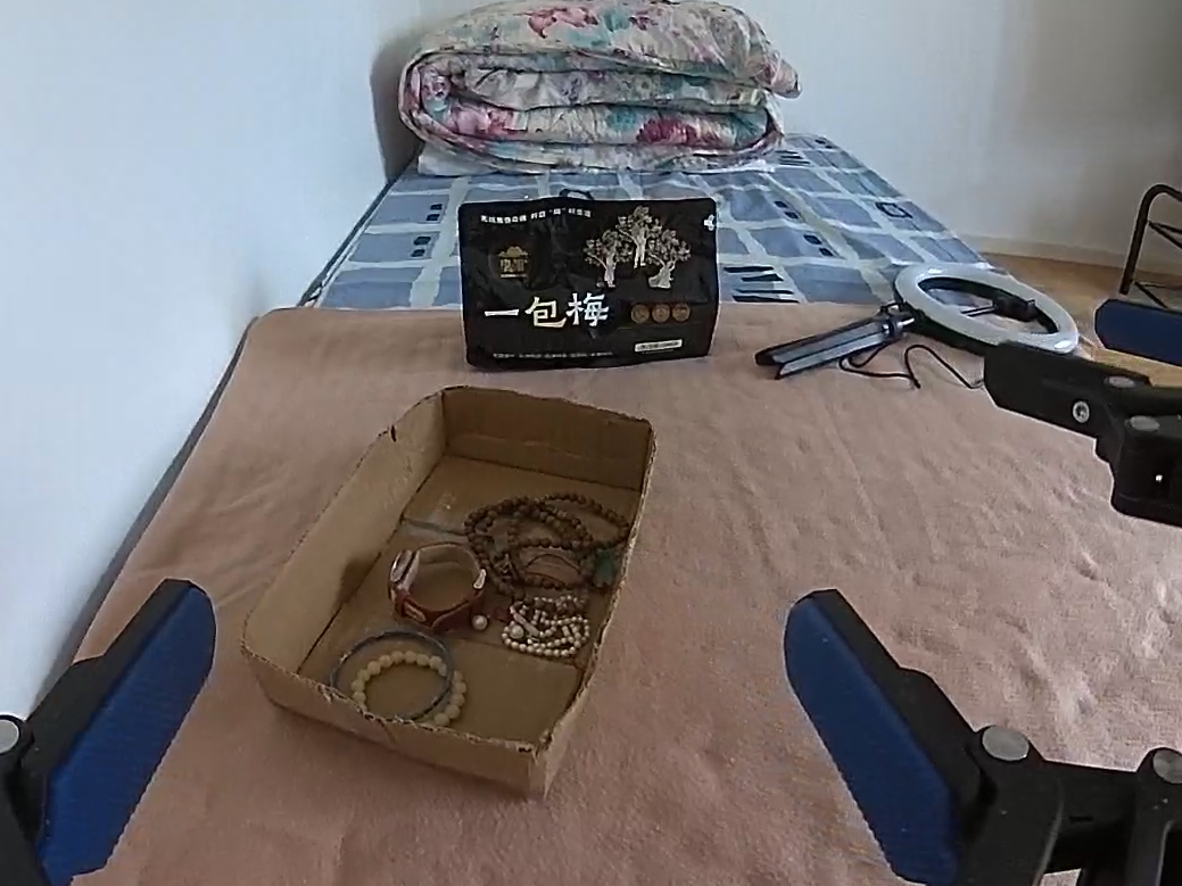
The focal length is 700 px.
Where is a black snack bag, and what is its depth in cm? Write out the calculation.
Location: (569, 282)
Opposite edges: (462, 284), (717, 276)
Size in pixels = √((717 - 462)² + (284 - 276)²) = 255 px
Physical size ≈ 23.1 cm
Depth = focal length × physical size / size in pixels = 700 × 23.1 / 255 = 63.4 cm
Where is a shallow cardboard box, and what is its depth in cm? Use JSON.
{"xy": [468, 447], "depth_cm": 52.3}
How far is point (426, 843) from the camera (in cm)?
28.5
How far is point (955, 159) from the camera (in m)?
1.567
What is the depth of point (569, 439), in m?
0.491
